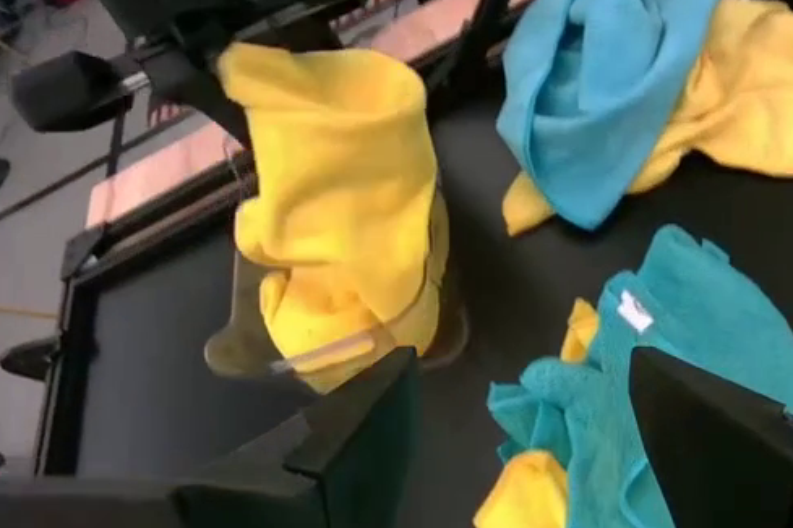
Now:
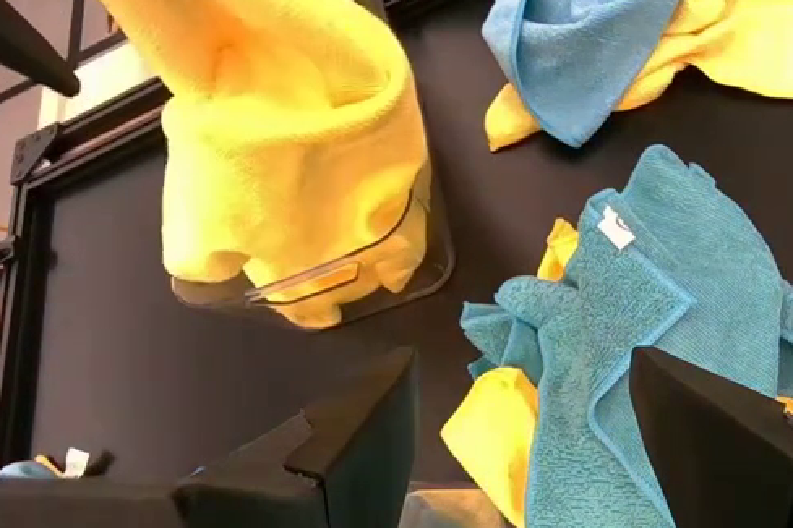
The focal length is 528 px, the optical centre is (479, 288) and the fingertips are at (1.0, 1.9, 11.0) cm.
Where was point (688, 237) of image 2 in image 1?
[707, 316]
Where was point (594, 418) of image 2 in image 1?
[625, 502]
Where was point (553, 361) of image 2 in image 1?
[582, 445]
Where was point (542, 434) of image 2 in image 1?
[574, 519]
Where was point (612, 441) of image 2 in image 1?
[643, 524]
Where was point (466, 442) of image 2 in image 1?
out of view
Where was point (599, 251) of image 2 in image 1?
[620, 335]
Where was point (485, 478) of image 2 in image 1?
out of view
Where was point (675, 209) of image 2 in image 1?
[692, 288]
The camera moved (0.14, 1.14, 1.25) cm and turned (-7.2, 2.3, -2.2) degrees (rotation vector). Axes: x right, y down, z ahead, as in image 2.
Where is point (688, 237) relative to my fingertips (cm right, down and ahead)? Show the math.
In image 1: (707, 316)
Lens distortion: small
Corrected for the turn = (707, 316) rotated by (7.2, -2.3, 2.2) degrees = (682, 258)
Shift in y = 258 - 237 = 21 px
Pixels from centre = 258 - 288 = -30 px
Depth = (focal length · move down - pixels from centre · move ahead) / shift = (528 · 1.14 - (-30) · 1.25) / 21 = (601.92 - (-37.5)) / 21 = 639.42 / 21 = 30.4 cm
Right of the camera = (x - centre x) · depth / focal length = (688 - 479) · 30.4 / 528 = 12.0 cm
Down from the camera = (y - centre y) · depth / focal length = (237 - 288) · 30.4 / 528 = -2.9 cm
From the fingertips = (right, down, depth) - fingertips = (12.0, -2.9, 30.4) - (1.0, 1.9, 11.0) = (11.0, -4.8, 19.4) cm
Would the fingertips close on that exact spot? no
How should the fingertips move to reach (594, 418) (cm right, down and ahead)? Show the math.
In image 1: (625, 502)
Lens distortion: small, but the point shifts too little to triangulate reliably
Depth by eye ≈ 27.2 cm
Right of the camera = (x - centre x) · depth / focal length = (594 - 479) · 27.2 / 528 = 5.9 cm
Down from the camera = (y - centre y) · depth / focal length = (418 - 288) · 27.2 / 528 = 6.7 cm
From the fingertips = (right, down, depth) - fingertips = (5.9, 6.7, 27.2) - (1.0, 1.9, 11.0) = (4.9, 4.8, 16.2) cm
Would the fingertips close on that exact spot? no
